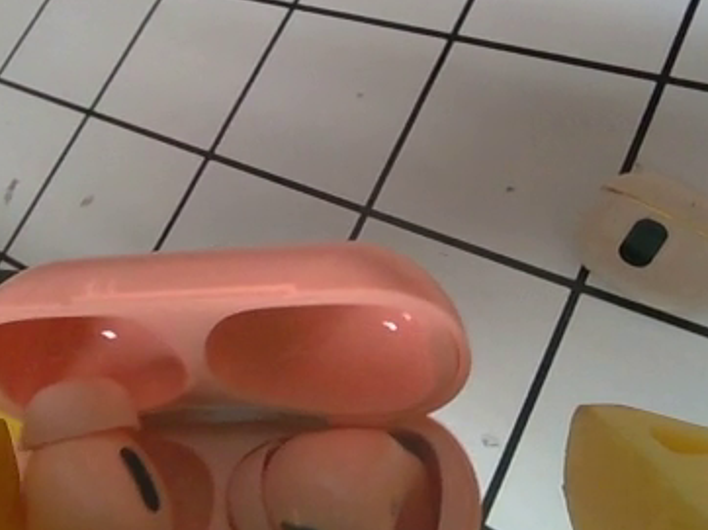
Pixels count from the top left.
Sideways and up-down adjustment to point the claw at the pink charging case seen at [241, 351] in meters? 0.005 meters left and 0.015 meters up
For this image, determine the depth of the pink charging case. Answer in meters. about 0.088 meters
